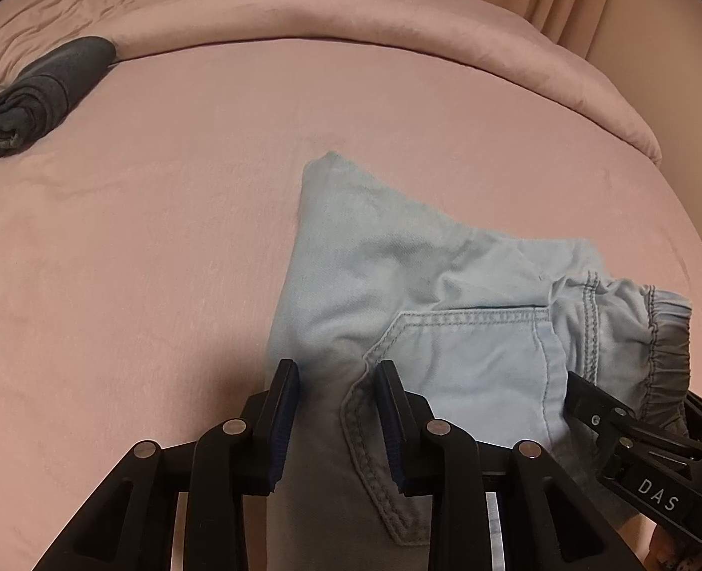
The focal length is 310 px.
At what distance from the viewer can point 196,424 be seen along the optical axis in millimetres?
105

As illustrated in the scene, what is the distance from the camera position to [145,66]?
27.3 centimetres

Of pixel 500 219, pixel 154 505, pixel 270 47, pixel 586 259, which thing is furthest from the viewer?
pixel 270 47

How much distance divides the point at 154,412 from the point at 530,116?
18.24 inches

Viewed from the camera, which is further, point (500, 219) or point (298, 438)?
point (500, 219)

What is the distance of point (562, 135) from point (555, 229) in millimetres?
223

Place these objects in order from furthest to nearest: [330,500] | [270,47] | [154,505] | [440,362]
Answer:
1. [270,47]
2. [440,362]
3. [330,500]
4. [154,505]

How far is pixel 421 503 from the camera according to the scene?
0.288 feet

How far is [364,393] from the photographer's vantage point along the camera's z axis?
0.352ft

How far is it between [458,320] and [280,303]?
0.078 metres

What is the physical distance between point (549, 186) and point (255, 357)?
274mm

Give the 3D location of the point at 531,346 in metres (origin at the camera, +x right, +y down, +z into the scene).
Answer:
(0.080, 0.027, 0.116)

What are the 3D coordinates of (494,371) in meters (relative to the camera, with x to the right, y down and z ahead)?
(0.060, 0.036, 0.114)

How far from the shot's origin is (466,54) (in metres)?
0.341

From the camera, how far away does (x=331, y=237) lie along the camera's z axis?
0.136 meters

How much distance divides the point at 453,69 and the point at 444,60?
0.035m

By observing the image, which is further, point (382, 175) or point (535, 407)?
point (382, 175)

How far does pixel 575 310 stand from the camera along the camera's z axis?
0.118 metres

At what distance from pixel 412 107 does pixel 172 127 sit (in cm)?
21.7

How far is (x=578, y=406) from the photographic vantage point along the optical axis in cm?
10.3

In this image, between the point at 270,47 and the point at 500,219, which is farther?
the point at 270,47

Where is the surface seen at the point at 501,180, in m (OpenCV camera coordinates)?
(0.121, -0.084, 0.213)

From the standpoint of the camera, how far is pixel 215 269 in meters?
0.142
